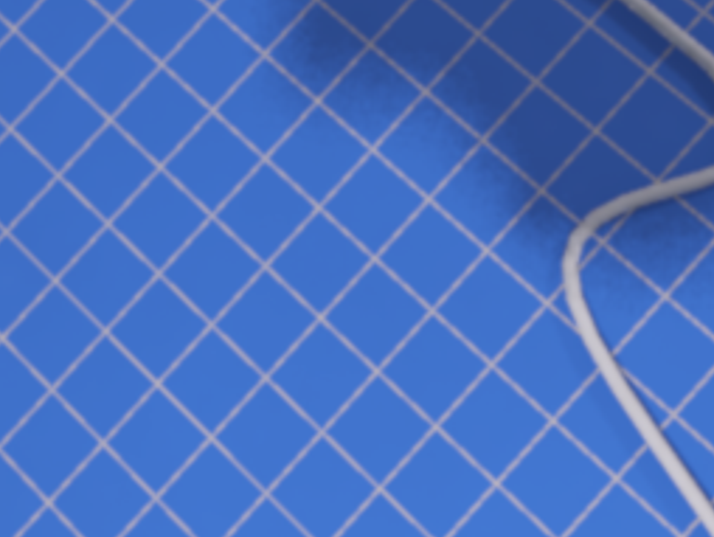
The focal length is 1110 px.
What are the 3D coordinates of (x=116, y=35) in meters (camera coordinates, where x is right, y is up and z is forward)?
(-0.060, 0.059, 0.293)

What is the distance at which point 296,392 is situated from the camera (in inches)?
10.30

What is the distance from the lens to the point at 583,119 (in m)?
0.257

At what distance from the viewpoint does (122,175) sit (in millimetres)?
284

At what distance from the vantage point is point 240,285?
271 mm

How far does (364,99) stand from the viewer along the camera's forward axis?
27.2cm

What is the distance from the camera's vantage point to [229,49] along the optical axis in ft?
0.931

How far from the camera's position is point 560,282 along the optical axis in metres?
0.251

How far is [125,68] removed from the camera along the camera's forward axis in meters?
0.290

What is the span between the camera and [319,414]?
0.850 ft
